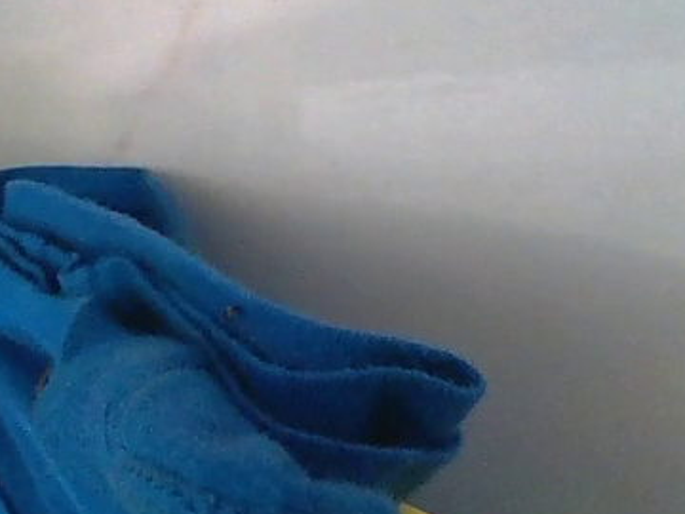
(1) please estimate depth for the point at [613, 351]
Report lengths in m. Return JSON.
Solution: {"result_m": 0.130}
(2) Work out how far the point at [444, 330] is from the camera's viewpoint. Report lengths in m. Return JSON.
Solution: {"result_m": 0.148}
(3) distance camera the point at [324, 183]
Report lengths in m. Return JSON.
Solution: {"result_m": 0.163}
